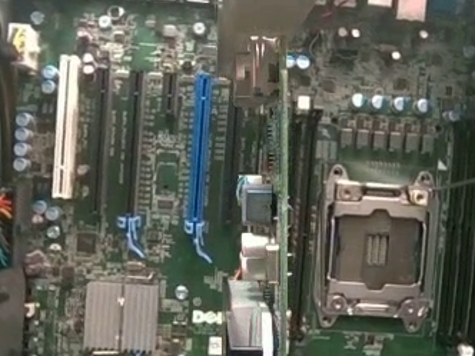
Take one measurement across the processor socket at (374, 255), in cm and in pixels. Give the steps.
True size: about 8.4 cm
Opposite edges: (371, 316), (379, 184)
Size in the image = sqrt((379 - 371)^2 + (316 - 184)^2) = 132 px
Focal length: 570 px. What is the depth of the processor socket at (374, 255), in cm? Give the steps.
Depth = focal length * true size / size in the image = 570 * 8.4 / 132 = 36.3 cm
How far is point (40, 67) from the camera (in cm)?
34.4
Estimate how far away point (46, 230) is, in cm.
35.0
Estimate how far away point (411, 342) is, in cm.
36.1
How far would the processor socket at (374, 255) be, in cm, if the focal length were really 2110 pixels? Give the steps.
Depth = focal length * true size / size in the image = 2110 * 8.4 / 132 = 134.3 cm
